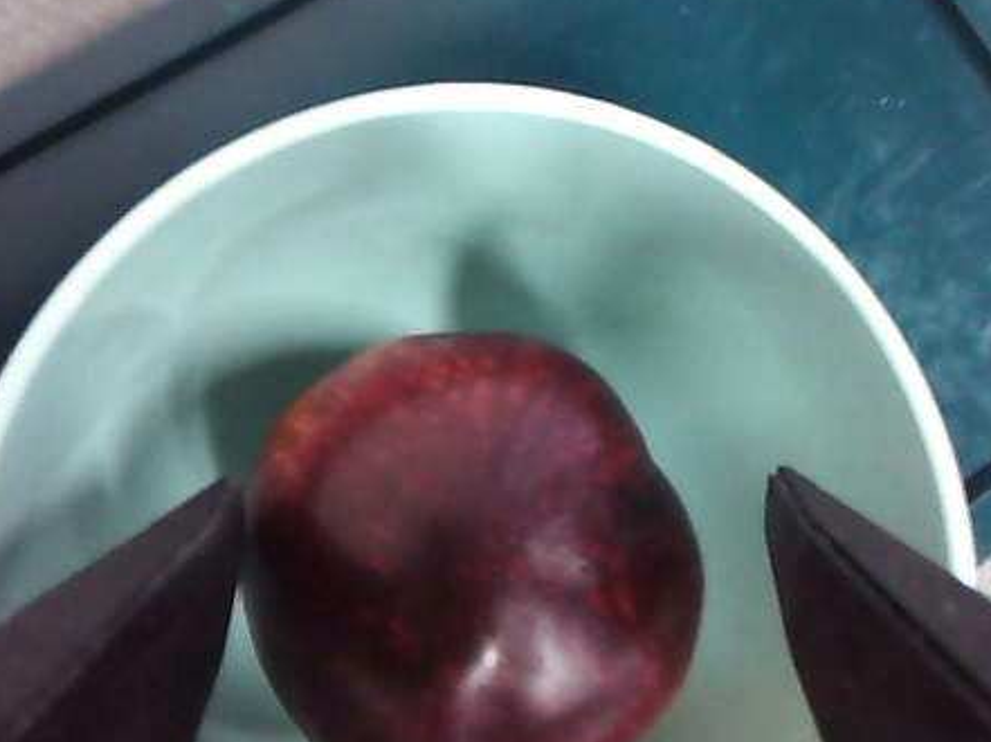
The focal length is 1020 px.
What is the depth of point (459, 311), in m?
0.17
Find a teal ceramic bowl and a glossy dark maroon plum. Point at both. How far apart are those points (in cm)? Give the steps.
Teal ceramic bowl: pixel (113, 311), depth ≈ 12.3 cm
Glossy dark maroon plum: pixel (475, 558), depth ≈ 11.0 cm
Offset in the image plane ≈ 5.1 cm
Depth offset = 12.3 - 11.0 = 1.3 cm
Total distance = √(offset in the image plane² + depth offset²) = √(5.1² + 1.3²) = 5.3 cm
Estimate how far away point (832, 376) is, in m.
0.14
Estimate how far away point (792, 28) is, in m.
0.20
